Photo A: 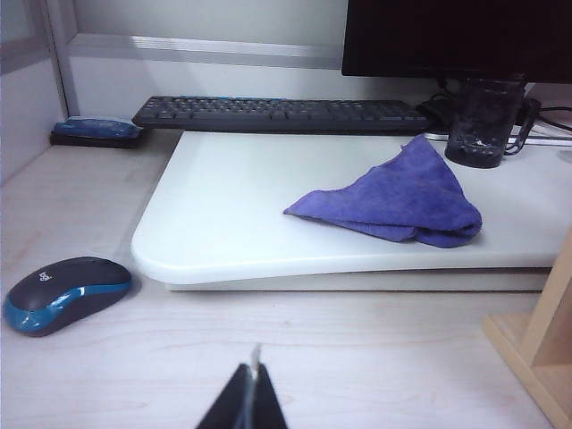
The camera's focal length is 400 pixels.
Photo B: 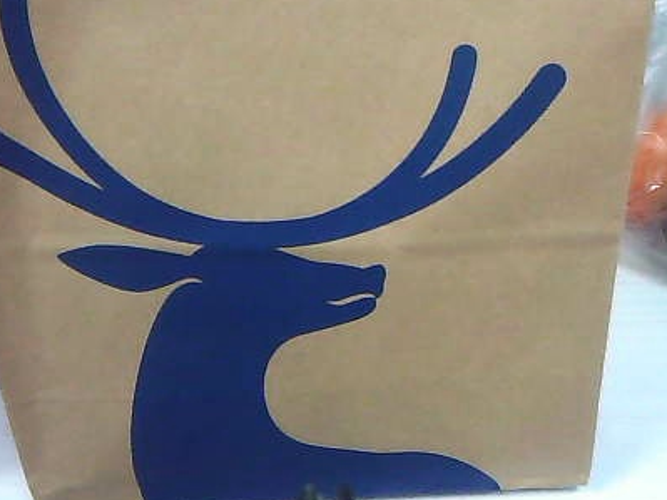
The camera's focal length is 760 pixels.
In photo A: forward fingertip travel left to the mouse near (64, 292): 18.3 cm
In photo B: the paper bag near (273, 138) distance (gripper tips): 14.4 cm
